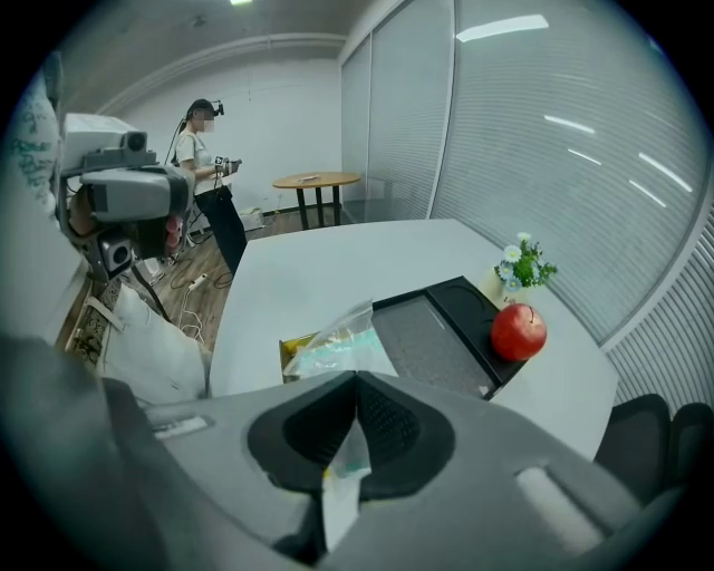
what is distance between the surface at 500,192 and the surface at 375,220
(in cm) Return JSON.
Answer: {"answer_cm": 140.4}
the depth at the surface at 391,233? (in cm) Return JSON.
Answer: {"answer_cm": 63.8}
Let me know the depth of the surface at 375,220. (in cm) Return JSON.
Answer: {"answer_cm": 184.3}
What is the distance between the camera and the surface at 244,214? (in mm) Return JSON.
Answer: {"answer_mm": 2289}
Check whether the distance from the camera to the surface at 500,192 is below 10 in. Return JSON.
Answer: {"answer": false}
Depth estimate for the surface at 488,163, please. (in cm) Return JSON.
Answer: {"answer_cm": 55.0}
